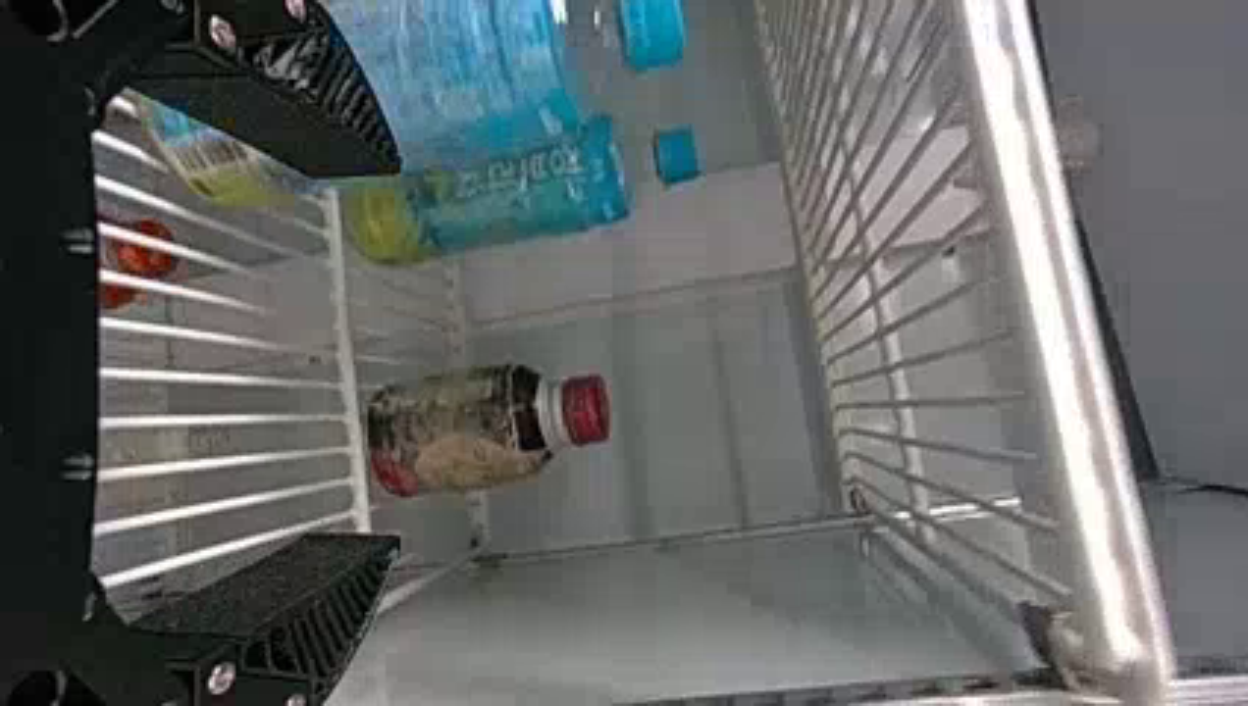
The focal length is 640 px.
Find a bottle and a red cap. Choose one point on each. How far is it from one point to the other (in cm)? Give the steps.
Bottle: pixel (469, 428), depth: about 33.4 cm
Red cap: pixel (587, 404), depth: about 33.8 cm
Difference in the image plane: about 6.2 cm
Depth difference = 33.8 - 33.4 = 0.4 cm
Straight-line distance = sqrt(difference in the image plane^2 + depth difference^2) = sqrt(6.2^2 + 0.4^2) = 6.2 cm
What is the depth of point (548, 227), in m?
0.367
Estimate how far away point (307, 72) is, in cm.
13.2
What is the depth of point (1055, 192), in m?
0.146
